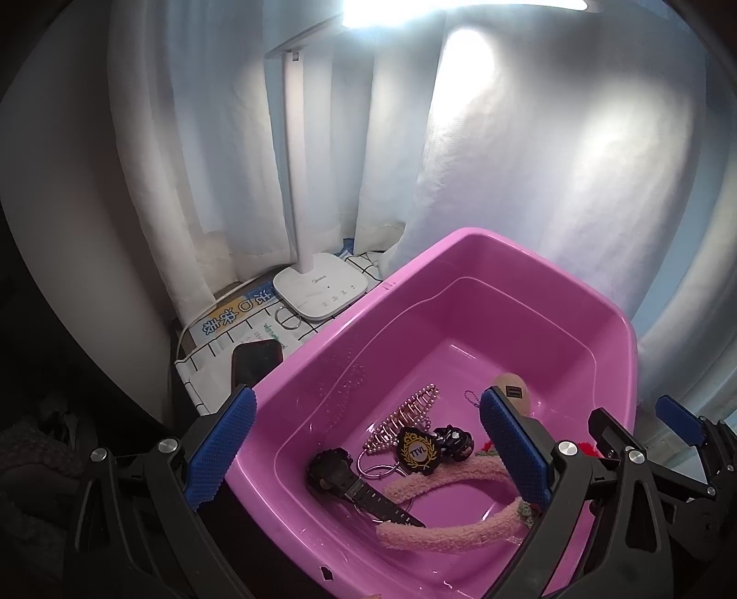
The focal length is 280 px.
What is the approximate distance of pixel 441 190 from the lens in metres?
0.294

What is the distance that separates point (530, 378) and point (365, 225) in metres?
0.390

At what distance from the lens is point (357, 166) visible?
484 mm

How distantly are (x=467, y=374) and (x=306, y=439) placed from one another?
0.259 meters

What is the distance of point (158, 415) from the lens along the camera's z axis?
497 mm

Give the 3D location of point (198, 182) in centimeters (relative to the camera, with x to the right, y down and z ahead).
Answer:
(-26.8, -19.8, 35.5)

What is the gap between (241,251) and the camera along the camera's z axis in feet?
1.547

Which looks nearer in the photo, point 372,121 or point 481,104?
point 481,104

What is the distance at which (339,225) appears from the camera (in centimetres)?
55.3

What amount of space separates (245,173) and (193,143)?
0.326 ft

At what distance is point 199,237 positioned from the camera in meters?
0.419

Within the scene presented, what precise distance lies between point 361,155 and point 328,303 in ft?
0.923

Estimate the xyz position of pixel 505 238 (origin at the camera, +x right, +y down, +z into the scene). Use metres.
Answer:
(0.166, -0.084, 0.308)

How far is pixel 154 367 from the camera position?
45.3 cm

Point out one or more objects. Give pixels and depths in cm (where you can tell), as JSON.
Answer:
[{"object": "black badge keyring", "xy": [417, 452]}, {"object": "pink fuzzy headband", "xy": [441, 534], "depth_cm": 15.8}, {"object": "dark phone", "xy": [256, 360], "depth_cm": 39.1}, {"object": "pearl hair comb", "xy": [406, 414], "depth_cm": 30.6}, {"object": "metal ring", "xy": [288, 317]}, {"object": "black watch", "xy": [354, 483], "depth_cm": 23.0}]

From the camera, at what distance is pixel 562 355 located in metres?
0.307

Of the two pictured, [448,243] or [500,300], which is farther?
[500,300]

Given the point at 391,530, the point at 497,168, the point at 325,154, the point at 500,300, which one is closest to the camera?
the point at 391,530
